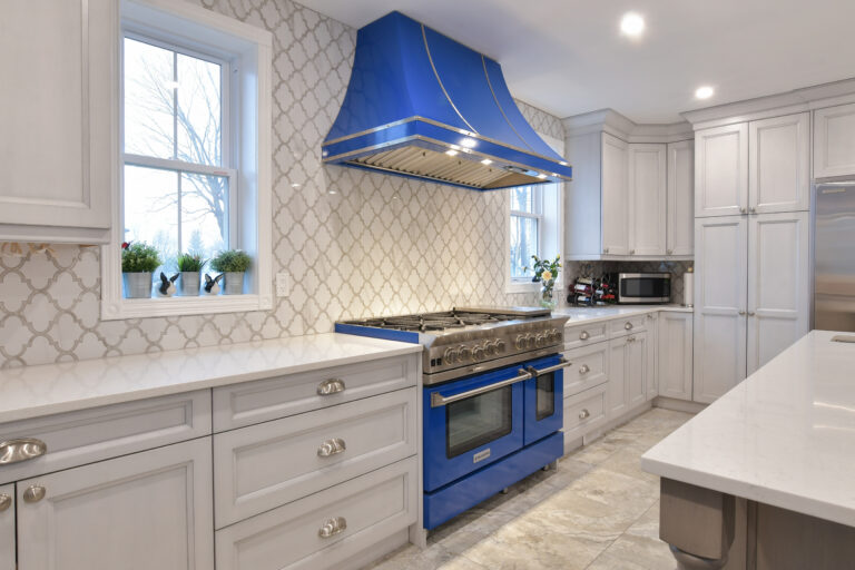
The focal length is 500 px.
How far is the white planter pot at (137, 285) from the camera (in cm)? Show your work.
Edges: (123, 285), (152, 285)
True size ≈ 11.9 cm
Apparent size = 152 - 123 = 29 px
Distance = focal length * true size / apparent size = 500 * 11.9 / 29 = 205.2 cm
